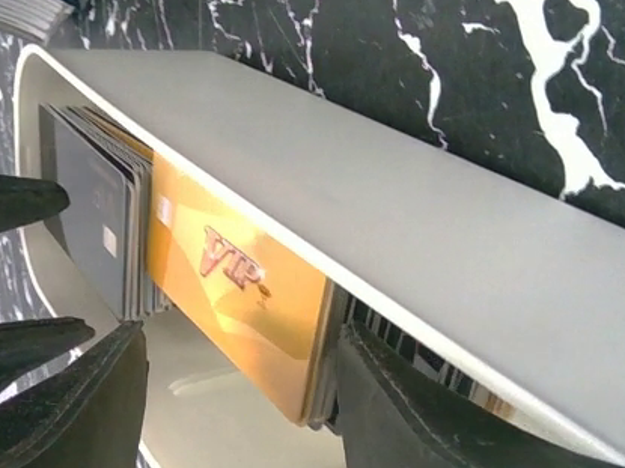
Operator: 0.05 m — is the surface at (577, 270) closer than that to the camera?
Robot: no
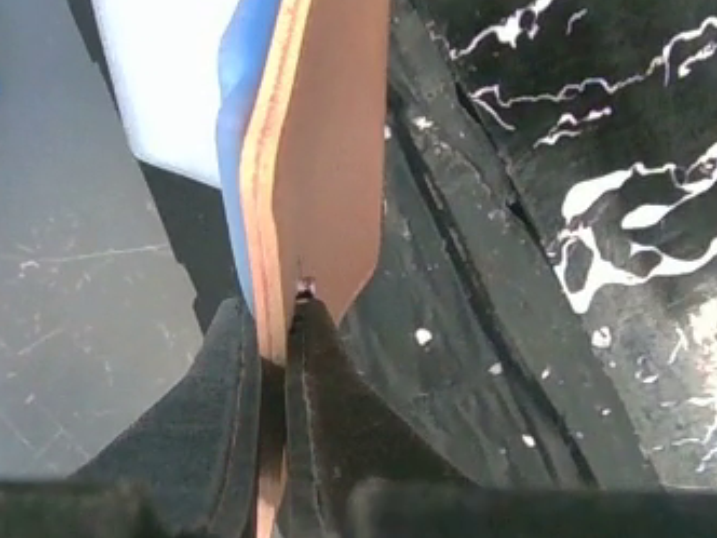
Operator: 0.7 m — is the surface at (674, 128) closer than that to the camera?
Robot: yes
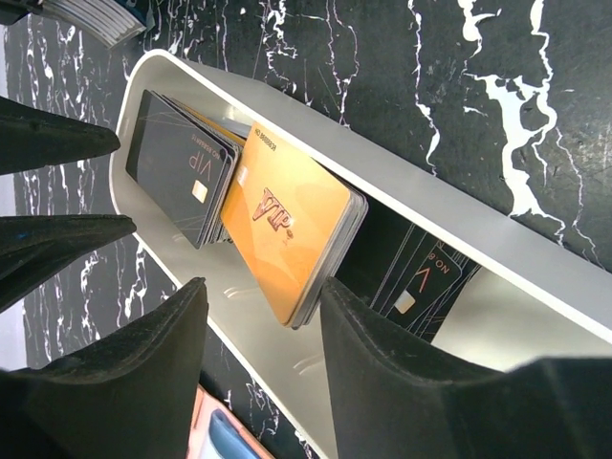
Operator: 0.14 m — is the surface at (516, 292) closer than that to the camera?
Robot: no
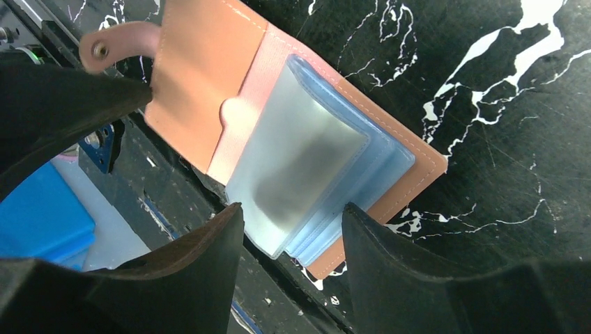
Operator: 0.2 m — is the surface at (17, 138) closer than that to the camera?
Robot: yes
